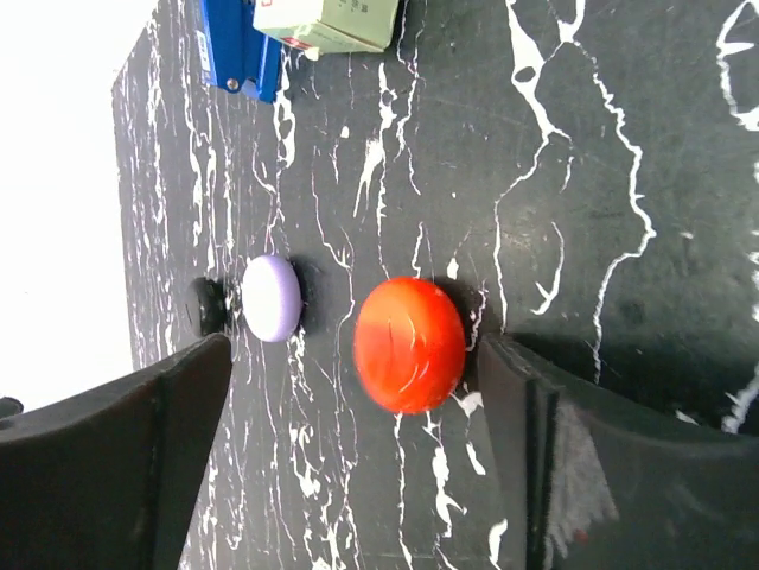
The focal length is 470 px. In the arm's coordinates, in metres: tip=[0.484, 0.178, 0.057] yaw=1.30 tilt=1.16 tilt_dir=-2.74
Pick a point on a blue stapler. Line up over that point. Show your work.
Blue stapler: at (238, 56)
Spot straight below the gripper: (396, 336)
Error right in the image ≈ -0.134 m
Error up in the image ≈ 0.136 m
Image right, in the arm's axes = (cos(yaw), sin(yaw)) = (cos(1.30), sin(1.30)) = (0.267, 0.964)
Image up, in the arm's axes = (-sin(yaw), cos(yaw)) = (-0.964, 0.267)
Move = error right × image right + error up × image up = -0.134 × (0.267, 0.964) + 0.136 × (-0.964, 0.267) = (-0.167, -0.093) m
Target = tip + move = (0.484, 0.178) + (-0.167, -0.093) = (0.317, 0.085) m
Distance to move = √((-0.167)² + (-0.093)²) = 0.191 m
Lined up before moving (within 0.02 m)? 0.191 ≥ 0.02, so no
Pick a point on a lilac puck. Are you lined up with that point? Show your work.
Lilac puck: at (273, 303)
Spot straight below the gripper: (396, 336)
Error right in the image ≈ -0.107 m
Error up in the image ≈ 0.003 m
Image right, in the arm's axes = (cos(yaw), sin(yaw)) = (cos(1.30), sin(1.30)) = (0.267, 0.964)
Image up, in the arm's axes = (-sin(yaw), cos(yaw)) = (-0.964, 0.267)
Move = error right × image right + error up × image up = -0.107 × (0.267, 0.964) + 0.003 × (-0.964, 0.267) = (-0.031, -0.102) m
Target = tip + move = (0.484, 0.178) + (-0.031, -0.102) = (0.453, 0.076) m
Distance to move = √((-0.031)² + (-0.102)²) = 0.107 m
Lined up (within 0.02 m)? 0.107 ≥ 0.02, so no
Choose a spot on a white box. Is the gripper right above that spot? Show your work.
White box: at (317, 26)
Spot straight below the gripper: (396, 336)
Error right in the image ≈ -0.027 m
Error up in the image ≈ 0.108 m
Image right, in the arm's axes = (cos(yaw), sin(yaw)) = (cos(1.30), sin(1.30)) = (0.267, 0.964)
Image up, in the arm's axes = (-sin(yaw), cos(yaw)) = (-0.964, 0.267)
Move = error right × image right + error up × image up = -0.027 × (0.267, 0.964) + 0.108 × (-0.964, 0.267) = (-0.111, 0.003) m
Target = tip + move = (0.484, 0.178) + (-0.111, 0.003) = (0.373, 0.181) m
Distance to move = √((-0.111)² + 0.003²) = 0.111 m
Lined up (within 0.02 m)? 0.111 ≥ 0.02, so no
